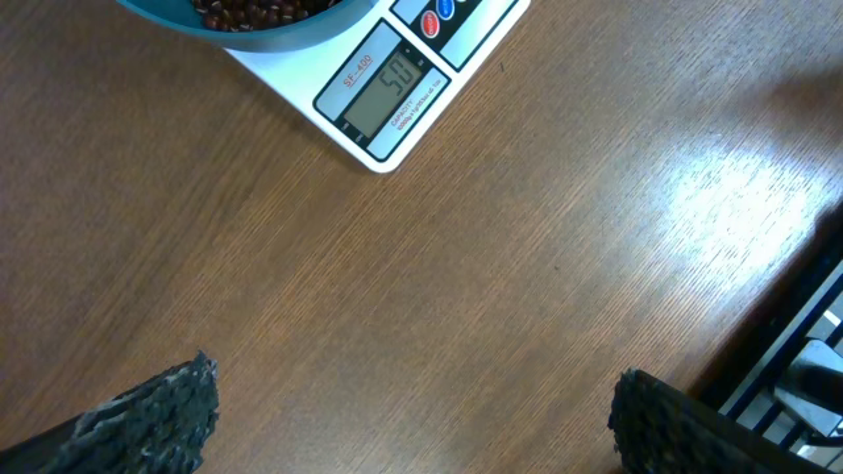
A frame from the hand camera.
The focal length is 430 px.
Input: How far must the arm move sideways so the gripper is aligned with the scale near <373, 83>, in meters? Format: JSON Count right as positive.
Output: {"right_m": -0.029}
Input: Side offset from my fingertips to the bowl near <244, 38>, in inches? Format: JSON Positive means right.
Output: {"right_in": -2.9}
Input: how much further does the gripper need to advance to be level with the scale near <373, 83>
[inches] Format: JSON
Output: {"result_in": 7.9}
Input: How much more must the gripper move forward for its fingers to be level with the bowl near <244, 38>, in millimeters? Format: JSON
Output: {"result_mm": 126}
